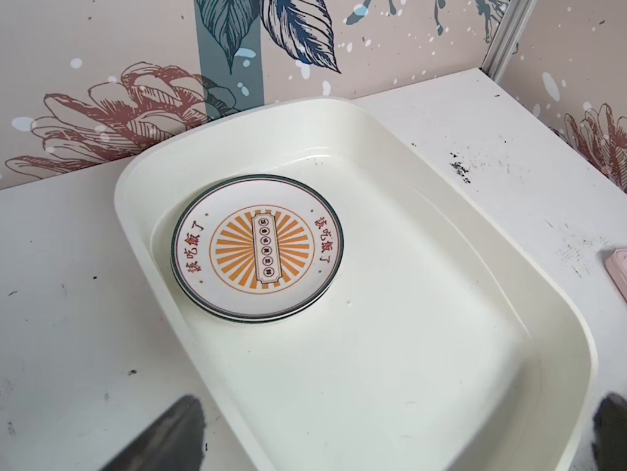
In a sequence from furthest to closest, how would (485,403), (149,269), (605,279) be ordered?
(605,279) → (485,403) → (149,269)

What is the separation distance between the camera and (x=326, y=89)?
0.68m

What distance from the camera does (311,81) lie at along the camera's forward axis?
0.66 m

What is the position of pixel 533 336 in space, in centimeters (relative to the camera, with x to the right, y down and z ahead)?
(25.6, 11.1, 44.4)

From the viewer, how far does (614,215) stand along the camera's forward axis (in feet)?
2.02

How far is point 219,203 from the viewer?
514 millimetres

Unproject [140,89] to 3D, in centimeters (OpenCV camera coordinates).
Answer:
(-20.5, -17.1, 53.4)

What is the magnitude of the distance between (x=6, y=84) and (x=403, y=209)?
451 mm

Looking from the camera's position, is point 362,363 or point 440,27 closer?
point 362,363

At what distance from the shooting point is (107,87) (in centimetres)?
51.5

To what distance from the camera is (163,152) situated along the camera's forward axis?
46.6cm

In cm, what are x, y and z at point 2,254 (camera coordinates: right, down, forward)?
(-30.1, 1.2, 48.2)

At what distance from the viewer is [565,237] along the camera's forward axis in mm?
575

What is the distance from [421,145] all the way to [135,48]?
0.42m

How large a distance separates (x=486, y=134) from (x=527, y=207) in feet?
0.55

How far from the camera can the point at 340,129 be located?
0.57m

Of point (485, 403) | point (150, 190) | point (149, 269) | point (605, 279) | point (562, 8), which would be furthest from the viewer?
point (562, 8)

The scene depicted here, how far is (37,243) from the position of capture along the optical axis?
0.49 meters

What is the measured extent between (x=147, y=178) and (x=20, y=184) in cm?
18.5

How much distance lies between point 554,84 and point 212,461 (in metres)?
0.84

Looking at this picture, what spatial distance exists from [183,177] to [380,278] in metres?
0.26

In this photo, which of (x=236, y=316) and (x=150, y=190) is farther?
(x=150, y=190)

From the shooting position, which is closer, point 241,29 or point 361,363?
point 361,363
